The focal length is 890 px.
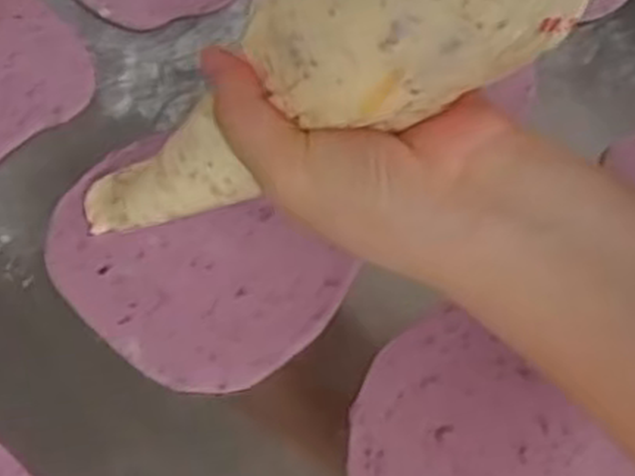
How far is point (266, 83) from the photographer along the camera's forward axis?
308 mm

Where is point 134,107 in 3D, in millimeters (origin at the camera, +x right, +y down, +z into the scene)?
(-95, -67, 459)

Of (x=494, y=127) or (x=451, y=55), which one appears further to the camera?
(x=494, y=127)

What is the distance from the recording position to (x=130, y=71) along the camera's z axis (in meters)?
0.469

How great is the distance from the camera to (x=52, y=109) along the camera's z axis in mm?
447

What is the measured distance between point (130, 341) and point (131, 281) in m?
0.030

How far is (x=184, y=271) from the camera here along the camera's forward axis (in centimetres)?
40.8

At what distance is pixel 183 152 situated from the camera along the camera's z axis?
33.2 centimetres

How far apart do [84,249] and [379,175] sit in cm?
17.4

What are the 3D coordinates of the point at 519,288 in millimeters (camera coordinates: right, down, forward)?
(61, 15, 277)

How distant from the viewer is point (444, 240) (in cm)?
28.7

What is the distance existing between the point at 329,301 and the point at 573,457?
12.3cm

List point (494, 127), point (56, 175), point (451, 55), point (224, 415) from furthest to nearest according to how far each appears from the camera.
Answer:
1. point (56, 175)
2. point (224, 415)
3. point (494, 127)
4. point (451, 55)

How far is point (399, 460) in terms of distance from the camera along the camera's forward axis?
37.9cm

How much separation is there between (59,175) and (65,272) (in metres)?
0.058

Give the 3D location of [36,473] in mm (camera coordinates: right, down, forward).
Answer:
(-115, 96, 354)

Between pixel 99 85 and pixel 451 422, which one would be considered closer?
pixel 451 422

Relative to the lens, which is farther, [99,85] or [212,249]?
[99,85]

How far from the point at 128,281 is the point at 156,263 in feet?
0.051

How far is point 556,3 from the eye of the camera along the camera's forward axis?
260 millimetres

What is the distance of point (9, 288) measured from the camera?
0.397 meters

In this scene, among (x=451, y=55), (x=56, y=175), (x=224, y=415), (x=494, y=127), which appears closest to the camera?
(x=451, y=55)

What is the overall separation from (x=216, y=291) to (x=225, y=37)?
0.527 feet
